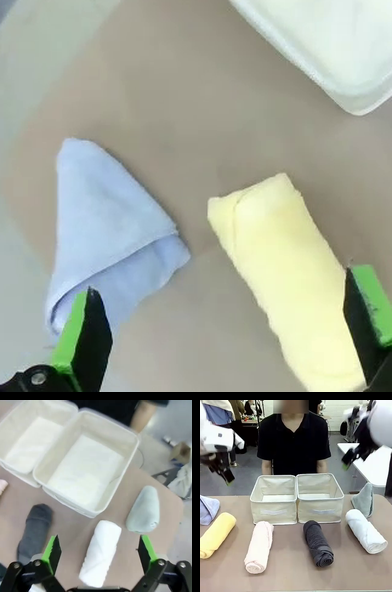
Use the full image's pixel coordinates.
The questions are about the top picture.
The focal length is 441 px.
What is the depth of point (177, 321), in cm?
49.3
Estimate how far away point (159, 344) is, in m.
0.507
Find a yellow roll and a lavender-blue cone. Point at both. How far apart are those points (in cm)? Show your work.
Yellow roll: at (289, 279), depth ≈ 36.4 cm
Lavender-blue cone: at (108, 237), depth ≈ 39.7 cm
Offset across the image ≈ 16.3 cm
Depth offset = 39.7 − 36.4 = 3.3 cm
Distance = √(offset across the image² + depth offset²) = √(16.3² + 3.3²) = 16.6 cm
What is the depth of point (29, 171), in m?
0.575
